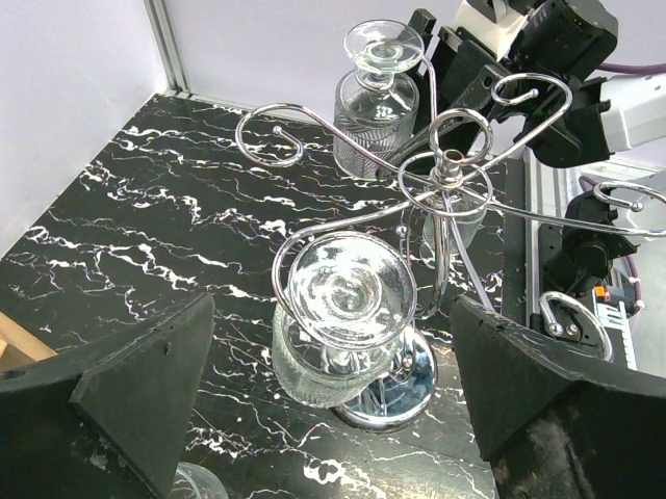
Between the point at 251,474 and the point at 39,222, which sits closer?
the point at 251,474

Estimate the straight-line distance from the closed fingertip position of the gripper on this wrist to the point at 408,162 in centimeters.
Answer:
21.6

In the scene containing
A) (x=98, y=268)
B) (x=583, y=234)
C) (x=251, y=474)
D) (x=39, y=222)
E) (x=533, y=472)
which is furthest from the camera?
(x=39, y=222)

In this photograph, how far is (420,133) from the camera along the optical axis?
1.104 feet

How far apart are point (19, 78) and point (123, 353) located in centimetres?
64.3

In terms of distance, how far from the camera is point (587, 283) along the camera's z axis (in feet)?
1.768

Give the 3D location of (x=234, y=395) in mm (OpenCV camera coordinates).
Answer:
(-118, 168, 478)

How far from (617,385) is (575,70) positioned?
37.6 cm

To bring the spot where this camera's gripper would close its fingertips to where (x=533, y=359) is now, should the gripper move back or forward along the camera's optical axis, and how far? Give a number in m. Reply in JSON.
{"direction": "back", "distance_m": 0.062}

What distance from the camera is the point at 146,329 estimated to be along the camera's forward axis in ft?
0.340

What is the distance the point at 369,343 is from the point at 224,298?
415mm

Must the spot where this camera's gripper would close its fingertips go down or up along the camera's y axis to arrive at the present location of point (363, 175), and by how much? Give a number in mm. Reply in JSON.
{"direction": "up", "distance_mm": 88}

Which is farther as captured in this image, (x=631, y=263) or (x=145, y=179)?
(x=145, y=179)

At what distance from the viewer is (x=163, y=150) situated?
0.721m

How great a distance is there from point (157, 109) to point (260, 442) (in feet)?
2.151

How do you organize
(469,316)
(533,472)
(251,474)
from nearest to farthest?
(533,472) → (469,316) → (251,474)

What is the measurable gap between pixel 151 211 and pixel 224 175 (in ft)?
0.434

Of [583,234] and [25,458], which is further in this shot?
[583,234]

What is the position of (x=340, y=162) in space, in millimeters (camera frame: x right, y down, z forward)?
(6, -80, 360)

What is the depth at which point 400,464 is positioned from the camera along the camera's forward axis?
0.441 m

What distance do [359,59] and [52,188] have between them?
0.584 m

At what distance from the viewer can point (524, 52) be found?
1.143ft

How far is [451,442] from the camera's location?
17.98 inches

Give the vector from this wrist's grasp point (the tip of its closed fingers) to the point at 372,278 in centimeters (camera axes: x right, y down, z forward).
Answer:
(1.9, -0.8, 3.7)

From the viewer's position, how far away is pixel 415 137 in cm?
33.6

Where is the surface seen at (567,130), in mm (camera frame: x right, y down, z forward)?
(222, -117, 383)

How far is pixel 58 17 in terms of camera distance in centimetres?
57.6
